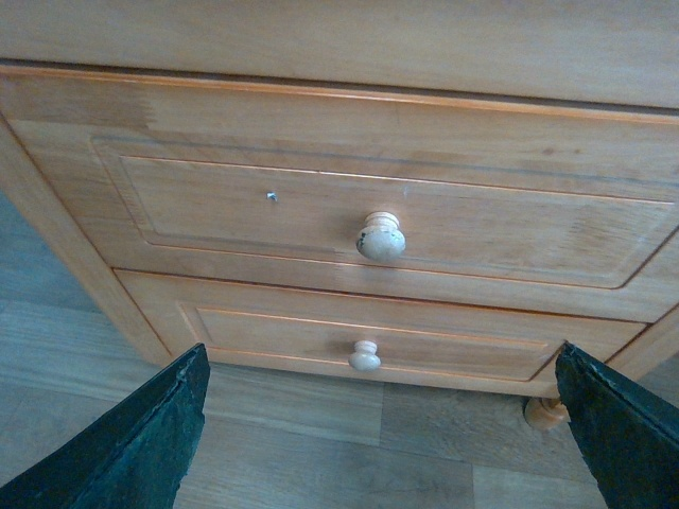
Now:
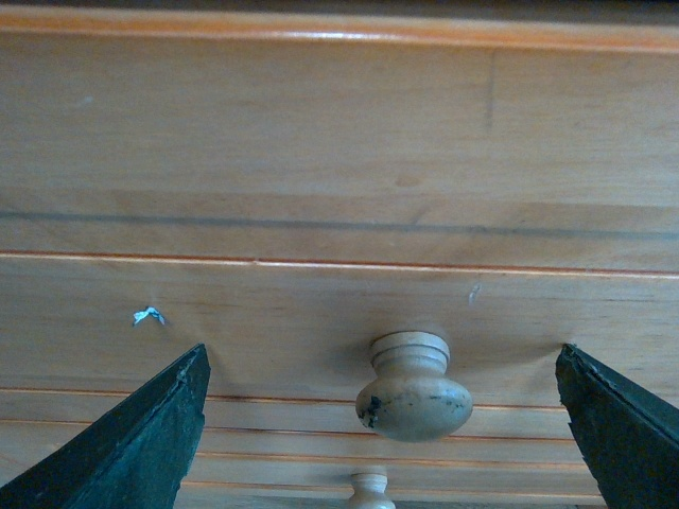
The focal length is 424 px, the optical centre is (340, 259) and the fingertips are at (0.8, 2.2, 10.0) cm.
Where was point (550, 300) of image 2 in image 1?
[438, 196]
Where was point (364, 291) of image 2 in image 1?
[361, 188]
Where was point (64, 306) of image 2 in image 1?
[234, 191]
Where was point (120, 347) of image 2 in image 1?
[250, 217]
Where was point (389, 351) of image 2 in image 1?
[371, 219]
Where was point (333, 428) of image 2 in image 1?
[347, 287]
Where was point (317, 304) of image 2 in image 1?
[342, 194]
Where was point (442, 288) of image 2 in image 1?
[392, 188]
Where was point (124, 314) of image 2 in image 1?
[259, 196]
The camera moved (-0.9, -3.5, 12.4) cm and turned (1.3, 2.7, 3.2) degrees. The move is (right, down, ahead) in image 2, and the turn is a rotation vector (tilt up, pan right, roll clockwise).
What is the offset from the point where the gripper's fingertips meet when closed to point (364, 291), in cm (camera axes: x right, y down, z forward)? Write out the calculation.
Match in image 1: (361, 188)
Lens distortion: small
With the camera's turn undone = (361, 188) rotated by (-1.3, -2.7, -3.2) degrees = (337, 197)
Shift in y = 197 - 291 = -94 px
Pixels from centre = 197 - 259 = -62 px
Depth = (focal length * move down - pixels from centre * move ahead) / shift = (424 * (-3.5) - (-62) * 12.4) / (-94) = (-1484 - (-768.8)) / (-94) = -715.2 / (-94) = 7.6 cm
Right of the camera = (x - centre x) * depth / focal length = (364 - 340) * 7.6 / 424 = 0.4 cm
Down from the camera = (y - centre y) * depth / focal length = (291 - 259) * 7.6 / 424 = 0.6 cm
From the fingertips = (right, down, depth) - fingertips = (0.4, 0.6, 7.6) - (0.8, 2.2, 10.0) = (-0.4, -1.6, -2.4) cm
Between the fingers? no
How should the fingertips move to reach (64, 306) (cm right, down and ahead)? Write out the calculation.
Match in image 1: (234, 191)
Lens distortion: small
With the camera's turn undone = (234, 191) rotated by (-1.3, -2.7, -3.2) degrees = (209, 207)
Shift in x = 209 - 64 = 145 px
Pixels from centre = 209 - 340 = -131 px
Depth = (focal length * move right - pixels from centre * move ahead) / shift = (424 * (-0.9) - (-131) * 12.4) / 145 = (-381.6 - (-1624.4)) / 145 = 1242.8 / 145 = 8.6 cm
Right of the camera = (x - centre x) * depth / focal length = (64 - 340) * 8.6 / 424 = -5.6 cm
Down from the camera = (y - centre y) * depth / focal length = (306 - 259) * 8.6 / 424 = 1.0 cm
From the fingertips = (right, down, depth) - fingertips = (-5.6, 1.0, 8.6) - (0.8, 2.2, 10.0) = (-6.4, -1.2, -1.4) cm
Between the fingers? no
